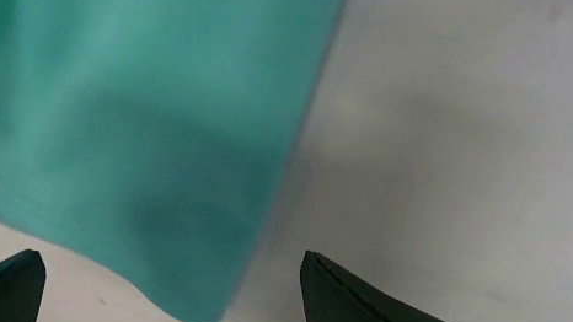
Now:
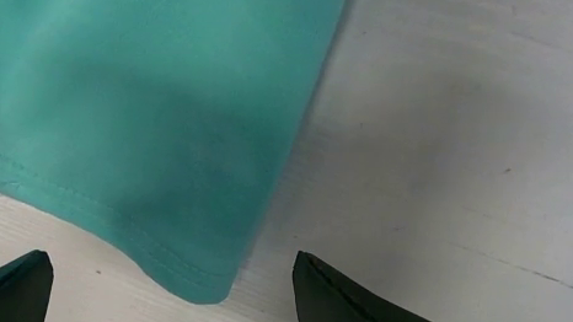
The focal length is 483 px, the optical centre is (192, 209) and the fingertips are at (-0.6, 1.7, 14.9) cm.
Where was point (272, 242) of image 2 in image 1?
[265, 264]
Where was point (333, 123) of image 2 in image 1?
[319, 152]
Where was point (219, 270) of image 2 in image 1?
[215, 293]
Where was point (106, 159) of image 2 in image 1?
[116, 194]
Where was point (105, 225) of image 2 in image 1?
[112, 256]
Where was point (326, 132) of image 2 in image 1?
[313, 160]
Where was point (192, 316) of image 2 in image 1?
out of view
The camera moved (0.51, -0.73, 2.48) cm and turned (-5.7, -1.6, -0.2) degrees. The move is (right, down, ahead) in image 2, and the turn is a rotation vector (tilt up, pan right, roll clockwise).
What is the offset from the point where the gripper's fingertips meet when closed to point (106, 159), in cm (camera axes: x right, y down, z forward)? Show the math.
In image 1: (116, 194)
Lens distortion: small
Without the rotation = (116, 194) rotated by (5.7, 1.6, 0.2) degrees = (129, 146)
Parallax in x = 129 - 106 = 23 px
Pixels from centre = 129 - 192 = -63 px
Depth = (focal length × move right - pixels from centre × move ahead) / parallax = (483 × 0.51 - (-63) × 2.48) / 23 = (246.33 - (-156.24)) / 23 = 402.57 / 23 = 17.5 cm
Right of the camera = (x - centre x) × depth / focal length = (106 - 192) × 17.5 / 483 = -3.1 cm
Down from the camera = (y - centre y) × depth / focal length = (159 - 209) × 17.5 / 483 = -1.8 cm
Offset = (right, down, depth) - fingertips = (-3.1, -1.8, 17.5) - (-0.6, 1.7, 14.9) = (-2.5, -3.5, 2.6) cm
Between the fingers? no
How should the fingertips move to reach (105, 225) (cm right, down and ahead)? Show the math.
In image 1: (112, 256)
Lens distortion: small
Without the rotation = (112, 256) rotated by (5.7, 1.6, 0.2) degrees = (126, 207)
Parallax in x = 126 - 105 = 21 px
Pixels from centre = 126 - 192 = -66 px
Depth = (focal length × move right - pixels from centre × move ahead) / parallax = (483 × 0.51 - (-66) × 2.48) / 21 = (246.33 - (-163.68)) / 21 = 410.01 / 21 = 19.5 cm
Right of the camera = (x - centre x) × depth / focal length = (105 - 192) × 19.5 / 483 = -3.5 cm
Down from the camera = (y - centre y) × depth / focal length = (225 - 209) × 19.5 / 483 = 0.6 cm
Offset = (right, down, depth) - fingertips = (-3.5, 0.6, 19.5) - (-0.6, 1.7, 14.9) = (-2.9, -1.1, 4.6) cm
Between the fingers? no
